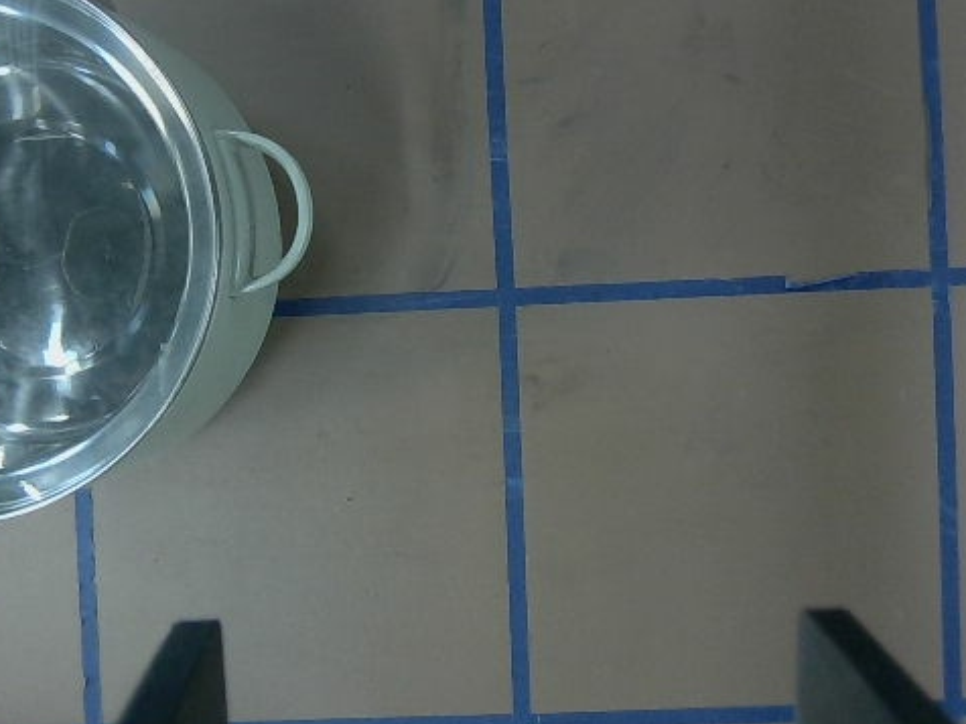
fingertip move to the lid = Left 19.4 centimeters, up 4.1 centimeters, forward 28.2 centimeters
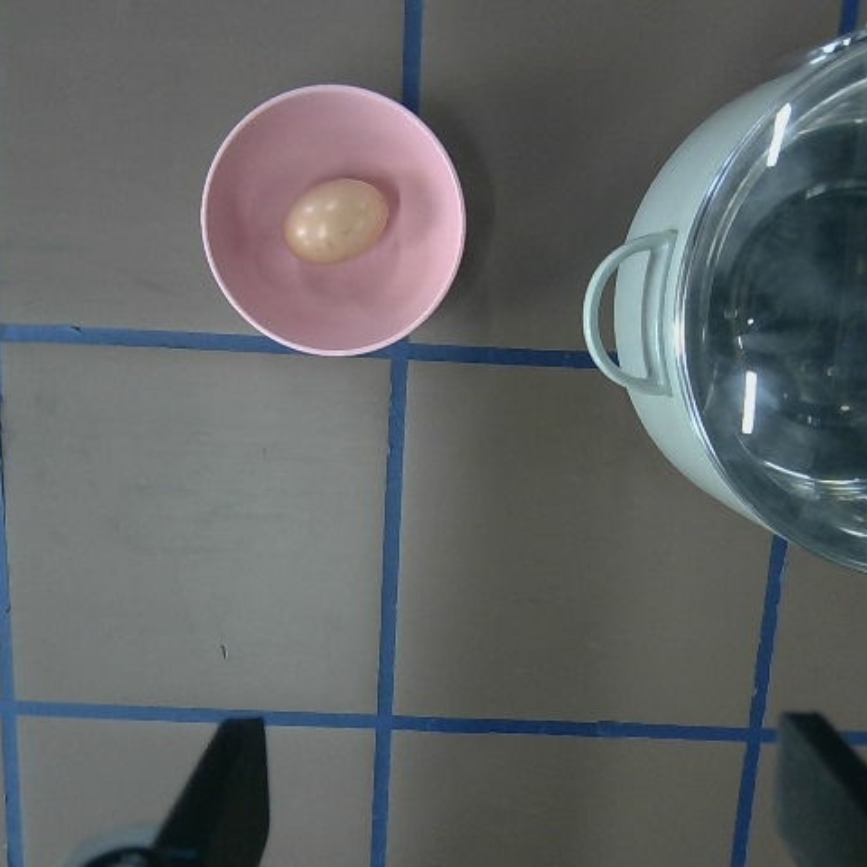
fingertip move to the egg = Left 7.2 centimeters, up 14.3 centimeters, forward 29.9 centimeters
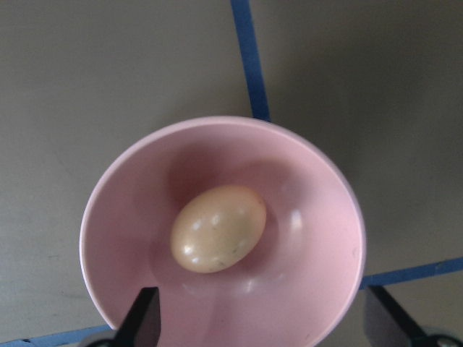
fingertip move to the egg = Left 2.1 centimeters, up 2.7 centimeters, forward 2.0 centimeters
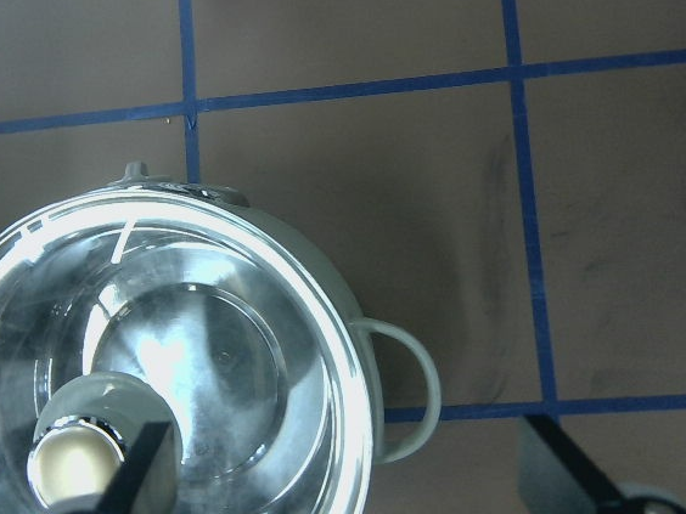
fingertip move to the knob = Left 10.1 centimeters, down 4.2 centimeters, forward 5.9 centimeters
